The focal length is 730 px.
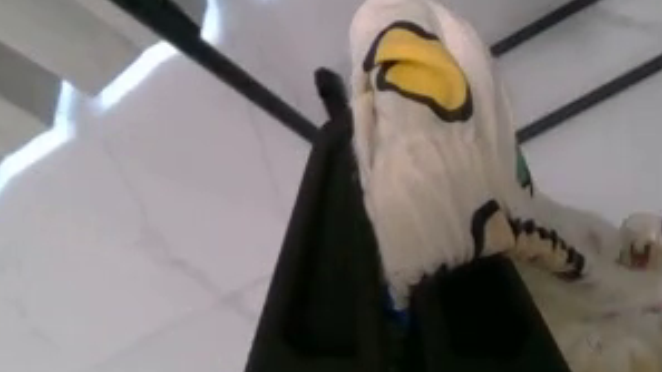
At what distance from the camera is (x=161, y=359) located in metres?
1.156

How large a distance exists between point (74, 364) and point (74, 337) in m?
0.046

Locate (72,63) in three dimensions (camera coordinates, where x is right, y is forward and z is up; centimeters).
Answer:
(-46.3, 126.5, 22.0)

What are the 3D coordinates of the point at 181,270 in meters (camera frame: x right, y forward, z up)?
(-0.247, 1.191, -0.139)

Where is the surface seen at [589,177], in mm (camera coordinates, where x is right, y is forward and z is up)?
(339, 957, 13)

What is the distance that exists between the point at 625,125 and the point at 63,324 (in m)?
0.969

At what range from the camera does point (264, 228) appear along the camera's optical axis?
1.147 m

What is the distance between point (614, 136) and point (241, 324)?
602mm

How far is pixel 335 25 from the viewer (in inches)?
47.18

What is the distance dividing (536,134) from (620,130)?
0.357 feet

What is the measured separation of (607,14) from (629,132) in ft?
0.596

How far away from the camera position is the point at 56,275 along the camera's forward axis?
1305 mm

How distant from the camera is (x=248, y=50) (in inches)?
49.77

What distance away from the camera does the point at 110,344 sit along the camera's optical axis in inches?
47.59

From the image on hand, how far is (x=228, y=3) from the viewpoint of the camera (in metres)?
1.299

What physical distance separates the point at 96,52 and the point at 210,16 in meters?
0.214

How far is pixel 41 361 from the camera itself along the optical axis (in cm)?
126.3

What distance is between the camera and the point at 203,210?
47.60 inches
